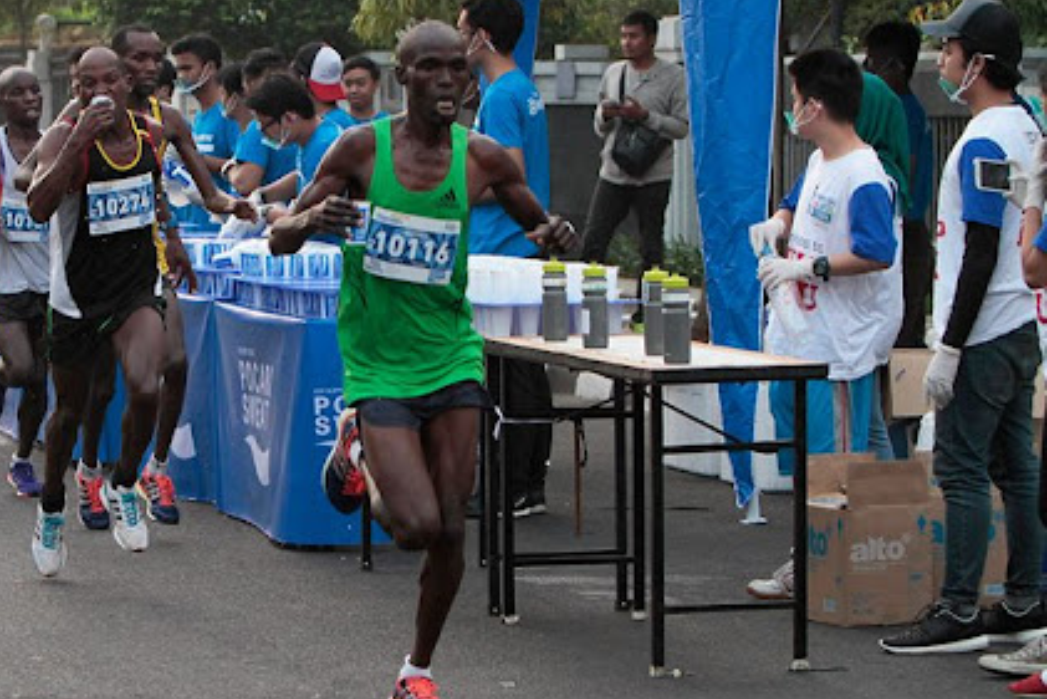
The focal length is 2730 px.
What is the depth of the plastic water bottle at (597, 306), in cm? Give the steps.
Edges: (595, 264), (596, 348)
Real size ≈ 28.5 cm
Size in the image = √((596 − 595)² + (348 − 264)²) = 84 px
Depth = focal length × real size ÷ size in the image = 2730 × 28.5 ÷ 84 = 926.2 cm
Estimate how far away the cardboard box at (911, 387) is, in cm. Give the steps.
Edges: (908, 348), (908, 418)
Real size ≈ 28.1 cm
Size in the image = 418 − 348 = 70 px
Depth = focal length × real size ÷ size in the image = 2730 × 28.1 ÷ 70 = 1095.9 cm
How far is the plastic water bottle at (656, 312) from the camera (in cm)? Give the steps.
Edges: (655, 269), (652, 356)
Real size ≈ 28.4 cm
Size in the image = √((655 − 652)² + (356 − 269)²) = 87 px
Depth = focal length × real size ÷ size in the image = 2730 × 28.4 ÷ 87 = 891.2 cm
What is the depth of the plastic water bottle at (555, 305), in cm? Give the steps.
Edges: (555, 260), (555, 341)
Real size ≈ 28.4 cm
Size in the image = 341 − 260 = 81 px
Depth = focal length × real size ÷ size in the image = 2730 × 28.4 ÷ 81 = 957.2 cm
